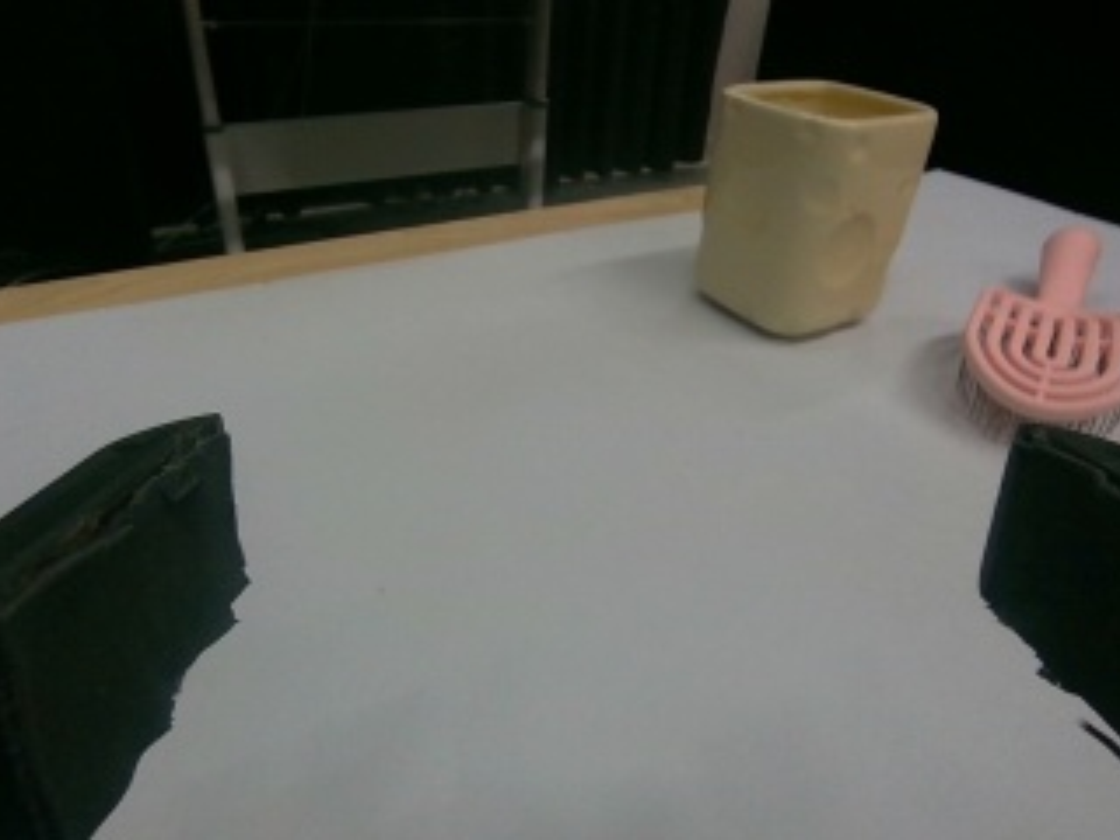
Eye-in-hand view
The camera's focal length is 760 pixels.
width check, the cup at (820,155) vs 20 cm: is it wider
No.
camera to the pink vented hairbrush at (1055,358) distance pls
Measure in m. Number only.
0.332
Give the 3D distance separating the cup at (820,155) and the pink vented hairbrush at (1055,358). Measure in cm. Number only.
13.6
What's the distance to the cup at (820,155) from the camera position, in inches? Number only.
13.3
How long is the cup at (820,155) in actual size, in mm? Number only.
143
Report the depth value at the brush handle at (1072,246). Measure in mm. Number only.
443
